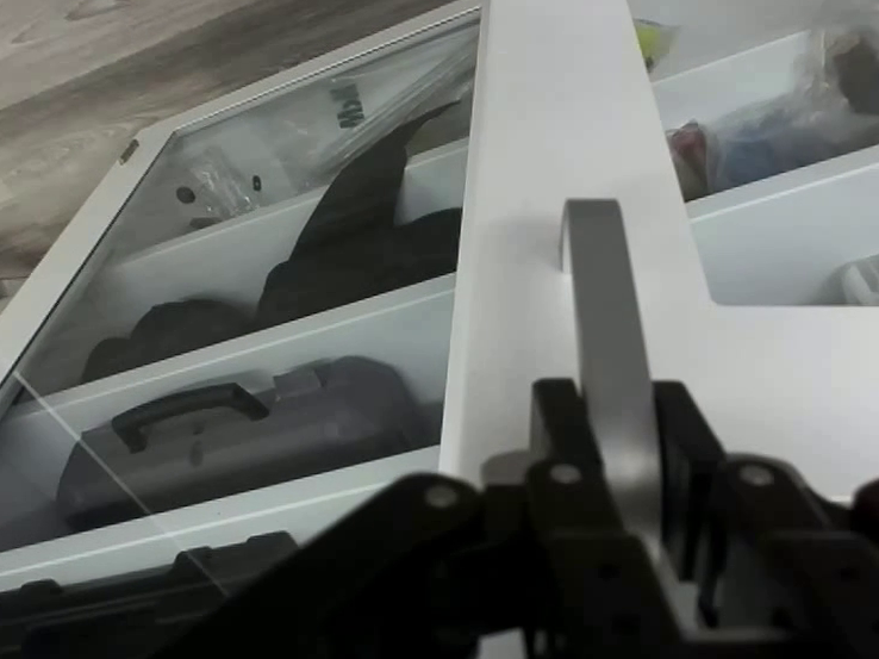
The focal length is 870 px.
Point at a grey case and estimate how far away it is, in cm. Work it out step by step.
Location: (214, 440)
Endpoints: (61, 478), (408, 392)
Span in pixels = √((408 − 61)² + (478 − 392)²) = 357 px
Real span ≈ 33.3 cm
Depth = focal length × real span / span in pixels = 870 × 33.3 / 357 = 81.2 cm
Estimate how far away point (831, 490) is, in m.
0.177
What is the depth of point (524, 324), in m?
0.208
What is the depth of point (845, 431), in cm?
18.4
